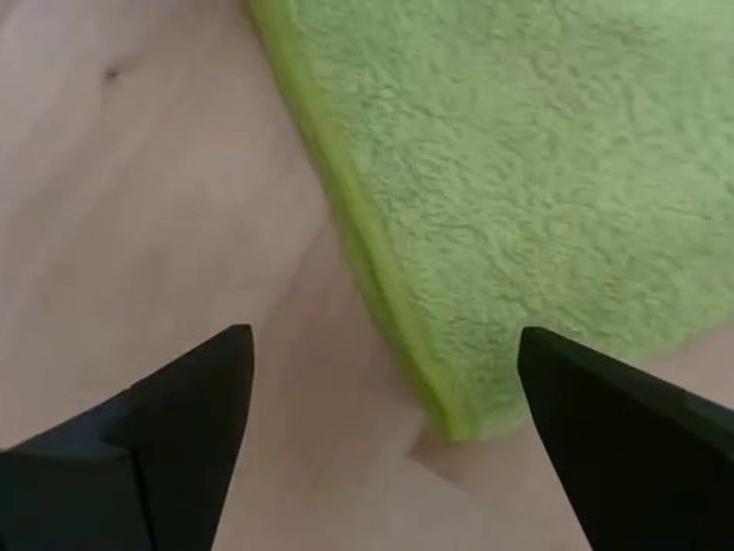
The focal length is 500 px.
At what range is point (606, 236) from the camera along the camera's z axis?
0.444ft

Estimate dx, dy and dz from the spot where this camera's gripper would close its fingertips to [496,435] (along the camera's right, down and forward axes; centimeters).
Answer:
(2.9, 2.1, 1.5)

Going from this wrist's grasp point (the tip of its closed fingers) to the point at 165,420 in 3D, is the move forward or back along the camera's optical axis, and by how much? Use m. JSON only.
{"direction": "back", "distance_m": 0.042}

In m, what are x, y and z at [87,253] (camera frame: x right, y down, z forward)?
(-0.066, -0.005, 0.113)

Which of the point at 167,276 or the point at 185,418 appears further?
the point at 167,276

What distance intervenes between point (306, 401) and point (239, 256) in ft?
0.126

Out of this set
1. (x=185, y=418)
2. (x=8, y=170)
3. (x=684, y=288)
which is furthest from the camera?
(x=684, y=288)

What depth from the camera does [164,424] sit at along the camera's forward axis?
6.7 centimetres

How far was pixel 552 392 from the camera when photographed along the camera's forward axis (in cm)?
9.0

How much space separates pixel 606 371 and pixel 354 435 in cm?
5.9

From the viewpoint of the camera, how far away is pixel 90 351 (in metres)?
0.111

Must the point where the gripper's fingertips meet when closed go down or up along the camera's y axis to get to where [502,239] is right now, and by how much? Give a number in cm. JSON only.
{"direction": "up", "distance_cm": 2.8}

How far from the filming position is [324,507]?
117mm

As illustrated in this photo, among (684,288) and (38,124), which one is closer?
(38,124)

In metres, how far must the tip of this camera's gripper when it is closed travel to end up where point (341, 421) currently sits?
0.021

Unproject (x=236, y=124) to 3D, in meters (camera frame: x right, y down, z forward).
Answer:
(-0.033, -0.038, 0.122)

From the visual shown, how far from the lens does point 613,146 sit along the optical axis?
0.454 feet

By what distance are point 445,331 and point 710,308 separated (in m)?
0.074

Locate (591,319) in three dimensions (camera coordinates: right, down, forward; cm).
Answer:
(5.7, 1.1, 13.2)

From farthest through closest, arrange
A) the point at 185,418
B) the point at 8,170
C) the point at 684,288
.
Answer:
1. the point at 684,288
2. the point at 8,170
3. the point at 185,418

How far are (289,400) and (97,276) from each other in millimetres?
54

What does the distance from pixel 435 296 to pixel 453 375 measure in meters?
0.020

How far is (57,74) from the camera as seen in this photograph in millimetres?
116

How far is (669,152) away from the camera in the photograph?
0.463 feet

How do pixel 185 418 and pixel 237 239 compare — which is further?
pixel 237 239

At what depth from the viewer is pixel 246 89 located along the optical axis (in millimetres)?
123

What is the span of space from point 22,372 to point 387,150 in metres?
0.102
